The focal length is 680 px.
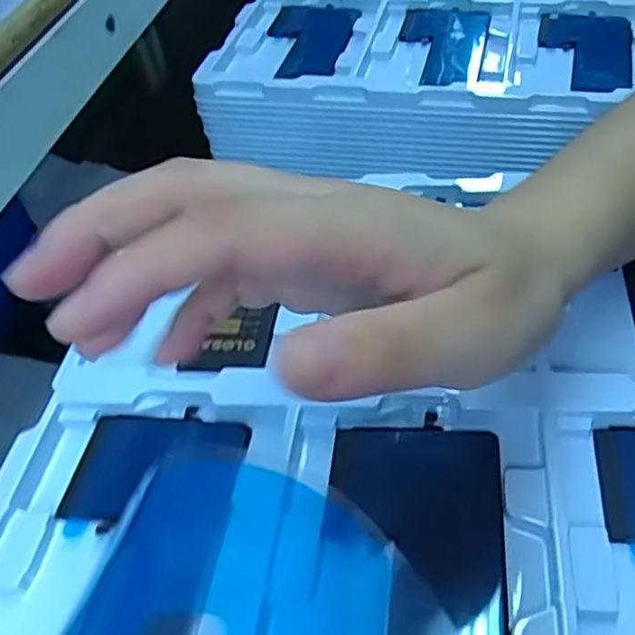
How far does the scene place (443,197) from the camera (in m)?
0.365

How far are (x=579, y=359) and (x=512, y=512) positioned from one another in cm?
7.7

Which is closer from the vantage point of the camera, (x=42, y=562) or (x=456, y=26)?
(x=42, y=562)

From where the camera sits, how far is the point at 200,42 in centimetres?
106.9

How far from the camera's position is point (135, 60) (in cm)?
111.9

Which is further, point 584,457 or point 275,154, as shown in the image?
point 275,154

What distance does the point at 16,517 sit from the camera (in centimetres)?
28.1

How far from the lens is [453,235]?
18.0 centimetres

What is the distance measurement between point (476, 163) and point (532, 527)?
273 millimetres

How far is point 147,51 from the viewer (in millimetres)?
1105

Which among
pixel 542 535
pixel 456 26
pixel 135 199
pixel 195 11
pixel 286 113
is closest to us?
pixel 135 199

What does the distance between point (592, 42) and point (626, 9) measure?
0.055m

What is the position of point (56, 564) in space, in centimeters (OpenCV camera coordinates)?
(-9.2, 8.8, 27.2)

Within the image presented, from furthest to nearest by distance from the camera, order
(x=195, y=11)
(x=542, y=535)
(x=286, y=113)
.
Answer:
(x=195, y=11), (x=286, y=113), (x=542, y=535)

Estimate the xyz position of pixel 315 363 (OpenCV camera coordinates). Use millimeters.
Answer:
(0, 10, 149)

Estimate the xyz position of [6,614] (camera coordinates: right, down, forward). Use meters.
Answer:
(-0.104, 0.100, 0.262)

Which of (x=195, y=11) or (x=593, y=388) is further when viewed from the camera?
(x=195, y=11)

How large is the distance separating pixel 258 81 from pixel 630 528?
351mm

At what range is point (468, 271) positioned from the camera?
0.578 feet

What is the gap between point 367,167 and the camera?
472mm

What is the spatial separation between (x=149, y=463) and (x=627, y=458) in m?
0.189

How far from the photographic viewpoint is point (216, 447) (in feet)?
0.959

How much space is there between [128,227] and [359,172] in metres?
0.317
